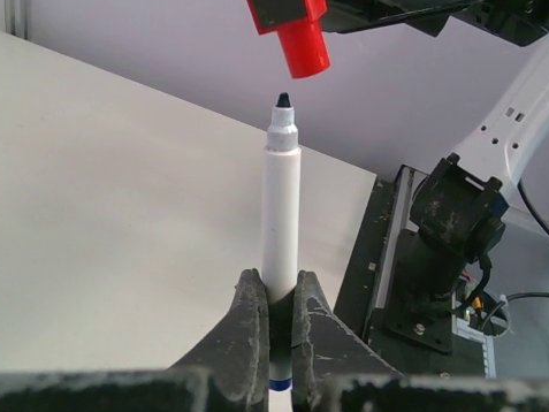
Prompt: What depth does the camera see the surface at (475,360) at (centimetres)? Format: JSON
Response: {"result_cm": 47.8}

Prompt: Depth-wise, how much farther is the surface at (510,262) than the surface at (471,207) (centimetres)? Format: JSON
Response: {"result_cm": 20.2}

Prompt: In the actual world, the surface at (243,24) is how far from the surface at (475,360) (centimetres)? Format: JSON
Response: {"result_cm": 59.2}

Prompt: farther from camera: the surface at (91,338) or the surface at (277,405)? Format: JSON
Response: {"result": "surface at (91,338)"}

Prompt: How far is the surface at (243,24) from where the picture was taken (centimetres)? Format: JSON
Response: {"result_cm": 78.9}

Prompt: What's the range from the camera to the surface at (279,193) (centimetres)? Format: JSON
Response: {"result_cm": 11.3}

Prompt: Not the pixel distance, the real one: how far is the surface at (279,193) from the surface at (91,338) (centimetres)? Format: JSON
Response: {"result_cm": 33.5}

